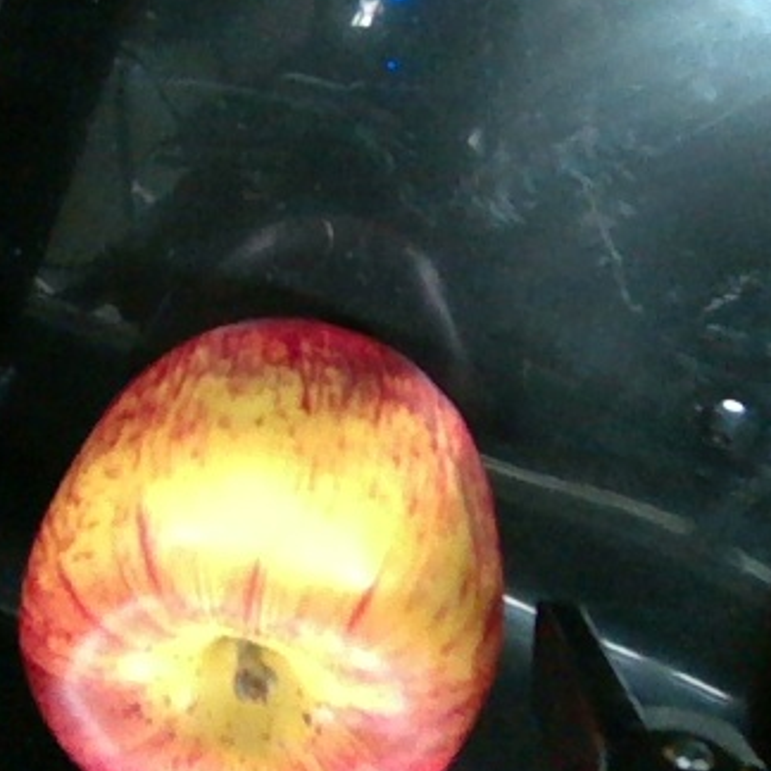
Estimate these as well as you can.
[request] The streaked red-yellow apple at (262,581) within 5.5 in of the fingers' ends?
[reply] yes
